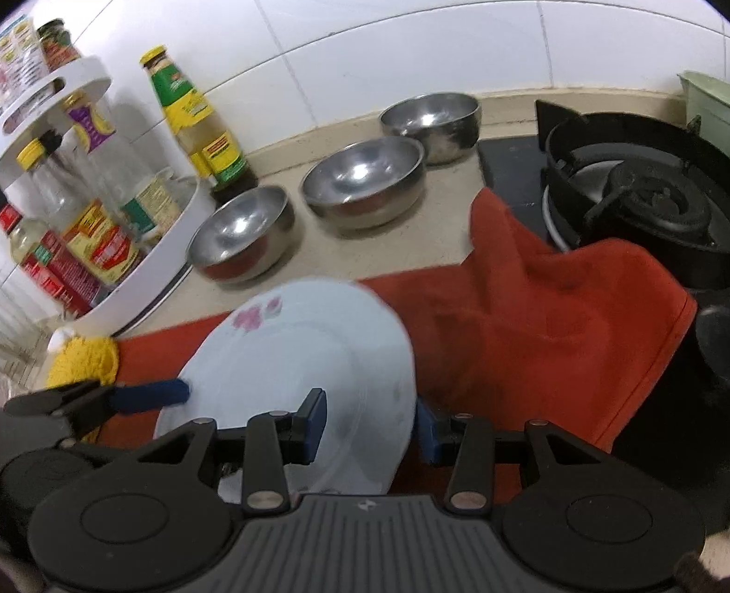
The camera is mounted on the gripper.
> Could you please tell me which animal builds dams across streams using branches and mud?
The beaver
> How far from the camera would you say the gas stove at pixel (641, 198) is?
It's about 0.195 meters away.
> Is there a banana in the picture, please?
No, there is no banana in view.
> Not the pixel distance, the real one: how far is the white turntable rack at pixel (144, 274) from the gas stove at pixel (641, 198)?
Close to 0.482 meters.
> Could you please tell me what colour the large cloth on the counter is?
Reddish-orange
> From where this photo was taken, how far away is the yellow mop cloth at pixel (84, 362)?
Somewhere near 0.325 meters.
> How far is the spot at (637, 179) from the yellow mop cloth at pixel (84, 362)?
About 0.610 meters, straight-line.
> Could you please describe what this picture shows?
A black gripper is in front of a round white dish on a kitchen counter, with a cloth, metal bowls, bottles and a stove around it.
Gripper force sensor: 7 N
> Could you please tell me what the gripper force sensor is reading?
The gripper force sensor is reading 7 N.
